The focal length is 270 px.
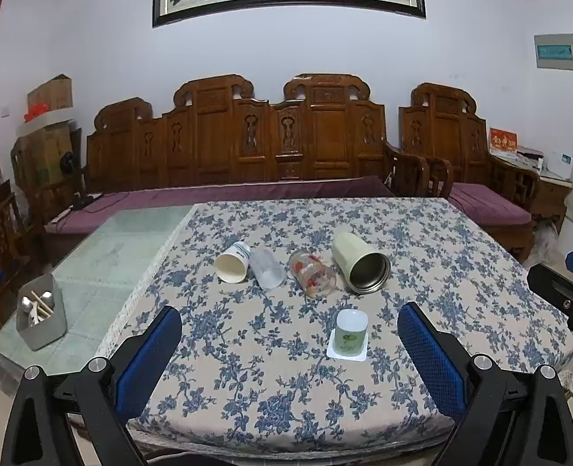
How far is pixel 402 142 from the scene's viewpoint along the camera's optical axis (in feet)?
5.029

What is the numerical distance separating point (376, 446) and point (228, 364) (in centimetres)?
25.8

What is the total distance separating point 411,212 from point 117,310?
2.954 feet

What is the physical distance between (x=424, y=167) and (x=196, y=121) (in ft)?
4.341

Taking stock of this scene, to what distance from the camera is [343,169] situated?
1.561 metres

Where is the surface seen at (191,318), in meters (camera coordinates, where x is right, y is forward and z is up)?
(-0.178, 0.465, -0.160)

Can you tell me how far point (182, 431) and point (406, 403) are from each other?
0.310 m

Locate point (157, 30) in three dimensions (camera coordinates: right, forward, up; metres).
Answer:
(-0.880, 1.286, 1.367)

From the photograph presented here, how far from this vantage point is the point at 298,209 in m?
0.894

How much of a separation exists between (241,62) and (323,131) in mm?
677

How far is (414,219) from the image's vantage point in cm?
79.7

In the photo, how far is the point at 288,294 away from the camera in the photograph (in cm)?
52.2

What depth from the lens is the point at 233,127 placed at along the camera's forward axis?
1529 millimetres

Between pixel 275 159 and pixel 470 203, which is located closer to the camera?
pixel 470 203

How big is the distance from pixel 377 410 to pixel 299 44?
1.749 metres

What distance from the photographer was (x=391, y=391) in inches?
12.34

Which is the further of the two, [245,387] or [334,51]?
[334,51]

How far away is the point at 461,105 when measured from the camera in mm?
1392

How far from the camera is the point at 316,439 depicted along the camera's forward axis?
27.0 centimetres

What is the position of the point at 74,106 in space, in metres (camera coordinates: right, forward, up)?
(-1.710, 1.487, 1.010)

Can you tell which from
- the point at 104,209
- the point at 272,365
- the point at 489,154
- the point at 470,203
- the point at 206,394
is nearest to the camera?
the point at 206,394

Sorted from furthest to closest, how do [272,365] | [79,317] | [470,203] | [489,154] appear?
[489,154] → [470,203] → [79,317] → [272,365]

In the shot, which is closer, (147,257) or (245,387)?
(245,387)
